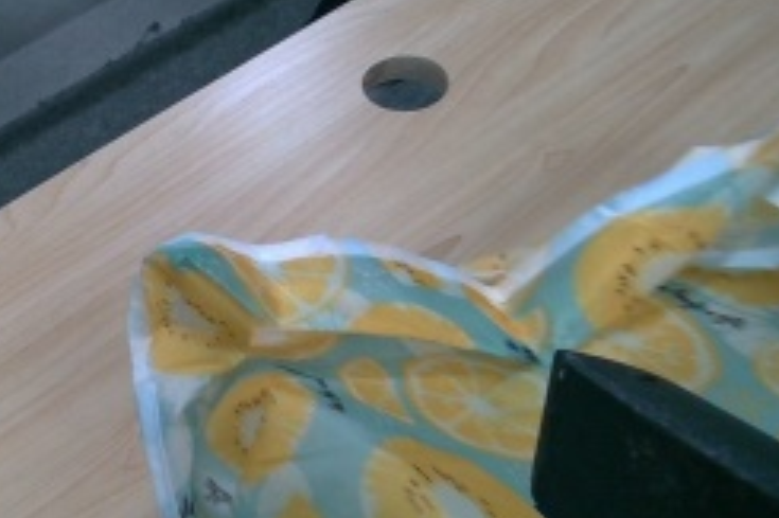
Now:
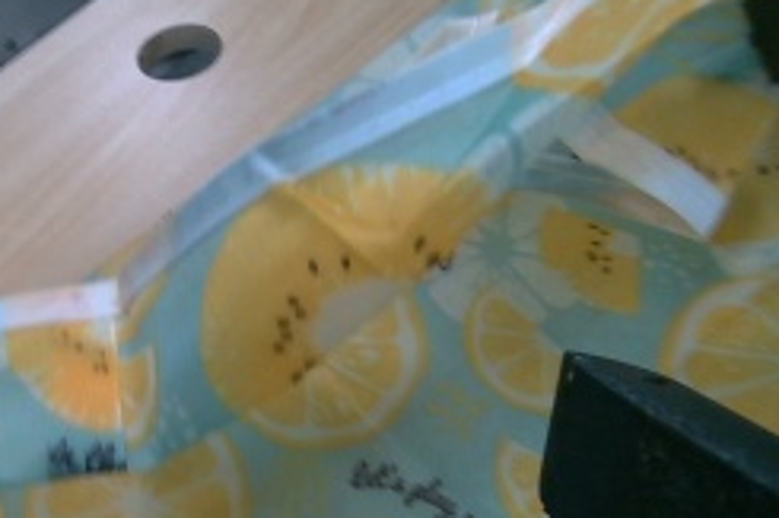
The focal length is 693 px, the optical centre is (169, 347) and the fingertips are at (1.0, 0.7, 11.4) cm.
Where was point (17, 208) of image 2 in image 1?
[243, 208]
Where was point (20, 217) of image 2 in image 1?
[246, 218]
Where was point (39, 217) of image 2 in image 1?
[265, 220]
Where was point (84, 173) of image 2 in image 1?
[309, 185]
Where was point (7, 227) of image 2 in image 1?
[233, 224]
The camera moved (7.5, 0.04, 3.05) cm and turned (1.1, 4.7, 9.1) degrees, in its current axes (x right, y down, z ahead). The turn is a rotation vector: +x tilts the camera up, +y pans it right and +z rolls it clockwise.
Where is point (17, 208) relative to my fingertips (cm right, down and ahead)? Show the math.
Same point in image 1: (243, 208)
Lens distortion: small
Corrected for the turn = (243, 208) rotated by (-1.1, -4.7, -9.1) degrees = (164, 217)
Disparity in x = 164 - 17 = 147 px
Pixels from centre = 164 - 169 = -5 px
Depth = (focal length * move right - pixels from centre * move ahead) / disparity = (693 * 7.5 - (-5) * 3.05) / 147 = (5197.5 - (-15.25)) / 147 = 5212.75 / 147 = 35.5 cm
Right of the camera = (x - centre x) * depth / focal length = (17 - 169) * 35.5 / 693 = -7.8 cm
Down from the camera = (y - centre y) * depth / focal length = (208 - 347) * 35.5 / 693 = -7.1 cm
Offset = (right, down, depth) - fingertips = (-7.8, -7.1, 35.5) - (1.0, 0.7, 11.4) = (-8.8, -7.8, 24.1) cm
Would the fingertips close on that exact spot? no
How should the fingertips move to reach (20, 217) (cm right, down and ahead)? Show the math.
Same point in image 1: (246, 218)
Lens distortion: small
Corrected for the turn = (246, 218) rotated by (-1.1, -4.7, -9.1) degrees = (169, 226)
Disparity in x = 169 - 20 = 149 px
Pixels from centre = 169 - 169 = 0 px
Depth = (focal length * move right - pixels from centre * move ahead) / disparity = (693 * 7.5 - 0 * 3.05) / 149 = (5197.5 - 0) / 149 = 5197.5 / 149 = 34.9 cm
Right of the camera = (x - centre x) * depth / focal length = (20 - 169) * 34.9 / 693 = -7.5 cm
Down from the camera = (y - centre y) * depth / focal length = (217 - 347) * 34.9 / 693 = -6.5 cm
Offset = (right, down, depth) - fingertips = (-7.5, -6.5, 34.9) - (1.0, 0.7, 11.4) = (-8.5, -7.2, 23.5) cm
Would the fingertips close on that exact spot? no
